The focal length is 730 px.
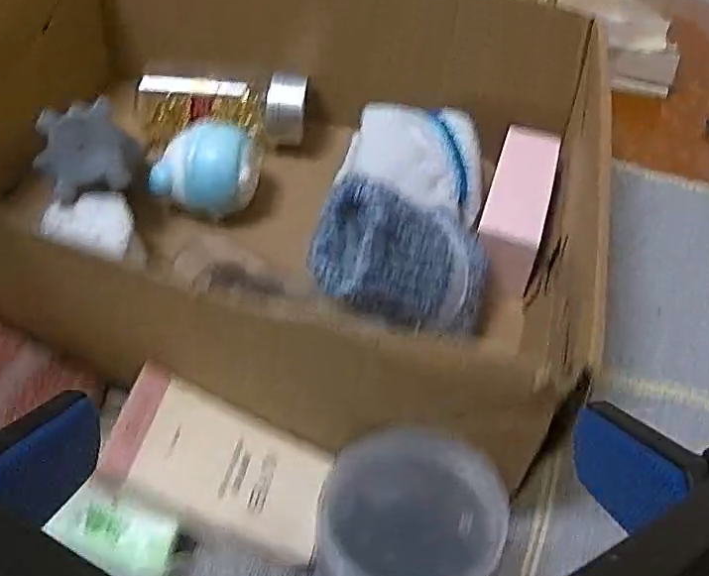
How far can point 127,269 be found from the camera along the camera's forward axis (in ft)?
0.680

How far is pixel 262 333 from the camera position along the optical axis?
210 millimetres

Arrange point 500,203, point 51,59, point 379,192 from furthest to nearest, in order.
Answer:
1. point 51,59
2. point 500,203
3. point 379,192

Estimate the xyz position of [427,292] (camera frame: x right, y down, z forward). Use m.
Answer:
(0.029, 0.002, 0.293)

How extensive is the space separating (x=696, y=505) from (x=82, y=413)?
0.098 metres

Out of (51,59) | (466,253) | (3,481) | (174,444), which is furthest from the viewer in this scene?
(51,59)

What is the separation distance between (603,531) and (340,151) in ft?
0.808

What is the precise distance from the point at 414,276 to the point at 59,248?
0.453 ft

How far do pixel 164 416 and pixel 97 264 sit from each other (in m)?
0.060

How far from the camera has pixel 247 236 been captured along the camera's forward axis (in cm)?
36.2

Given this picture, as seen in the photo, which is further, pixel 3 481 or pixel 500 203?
pixel 500 203

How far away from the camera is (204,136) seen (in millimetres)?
344

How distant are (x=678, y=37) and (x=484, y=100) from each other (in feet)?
0.951

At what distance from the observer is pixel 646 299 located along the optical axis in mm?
353

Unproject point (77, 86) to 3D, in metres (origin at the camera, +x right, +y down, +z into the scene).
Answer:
(-0.166, -0.119, 0.410)

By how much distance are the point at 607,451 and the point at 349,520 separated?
0.317ft

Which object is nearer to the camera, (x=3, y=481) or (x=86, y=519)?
(x=3, y=481)

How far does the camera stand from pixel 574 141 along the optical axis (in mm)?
338

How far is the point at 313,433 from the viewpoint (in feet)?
0.810

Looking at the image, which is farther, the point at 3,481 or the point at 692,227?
the point at 692,227

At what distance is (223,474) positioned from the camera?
0.240 metres

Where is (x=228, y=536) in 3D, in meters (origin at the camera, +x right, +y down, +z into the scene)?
(-0.042, 0.084, 0.237)

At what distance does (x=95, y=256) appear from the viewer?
20.8cm
